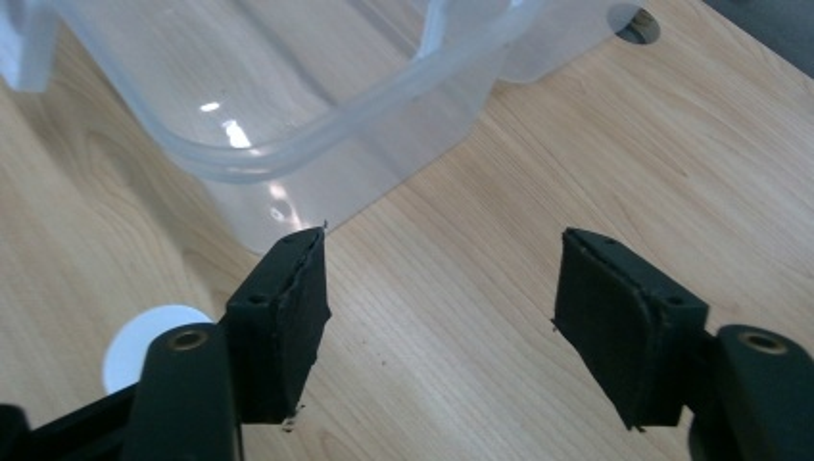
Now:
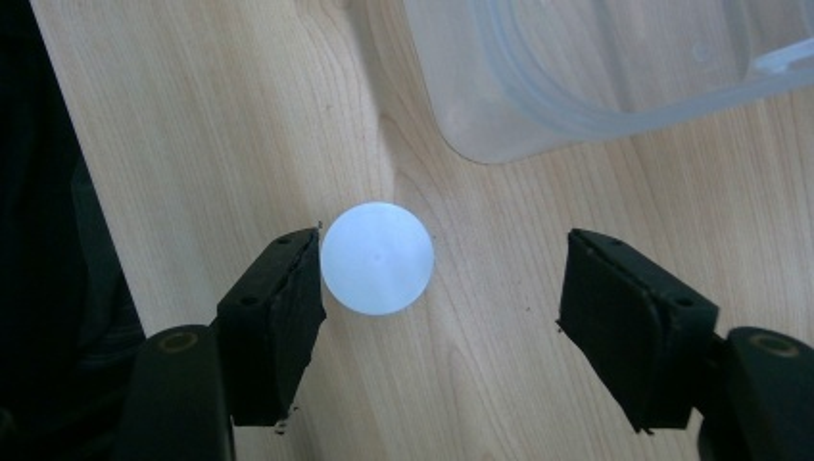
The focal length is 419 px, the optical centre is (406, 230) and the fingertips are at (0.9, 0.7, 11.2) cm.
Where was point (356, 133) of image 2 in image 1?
[164, 275]
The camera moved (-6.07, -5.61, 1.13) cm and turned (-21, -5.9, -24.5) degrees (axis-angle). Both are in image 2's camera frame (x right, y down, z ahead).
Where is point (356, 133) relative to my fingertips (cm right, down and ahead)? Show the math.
Same point in image 1: (164, 275)
Lens distortion: small
Without the rotation = (164, 275) rotated by (21, 5.9, 24.5) degrees = (239, 26)
Shift in x = 239 - 356 = -117 px
Pixels from centre = 239 - 406 = -167 px
Depth = (focal length * move right - pixels from centre * move ahead) / shift = (419 * (-6.07) - (-167) * 1.13) / (-117) = (-2543.33 - (-188.71)) / (-117) = -2354.62 / (-117) = 20.1 cm
Right of the camera = (x - centre x) * depth / focal length = (356 - 406) * 20.1 / 419 = -2.4 cm
Down from the camera = (y - centre y) * depth / focal length = (133 - 230) * 20.1 / 419 = -4.7 cm
Offset = (right, down, depth) - fingertips = (-2.4, -4.7, 20.1) - (0.9, 0.7, 11.2) = (-3.3, -5.4, 8.9) cm
Would closing now pinch that exact spot? no
